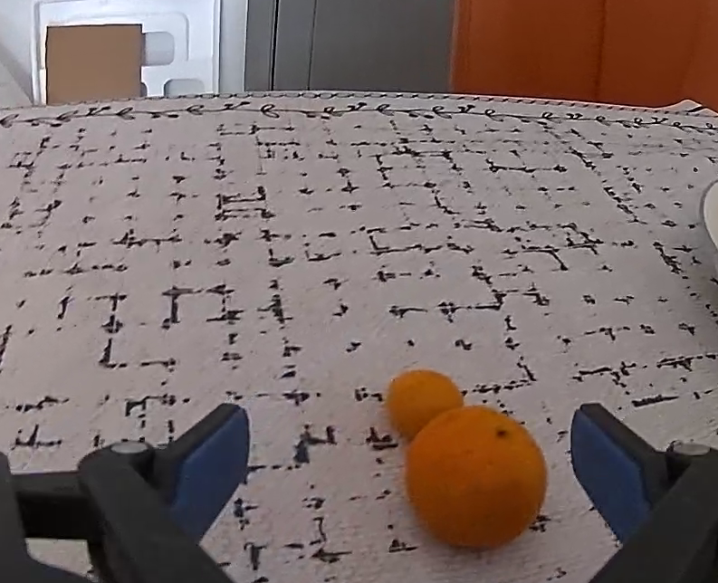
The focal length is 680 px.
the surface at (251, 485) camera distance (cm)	20
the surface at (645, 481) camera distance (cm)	10
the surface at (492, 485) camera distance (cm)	18
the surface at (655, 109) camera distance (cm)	51
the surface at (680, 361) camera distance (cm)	26
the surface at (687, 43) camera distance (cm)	77
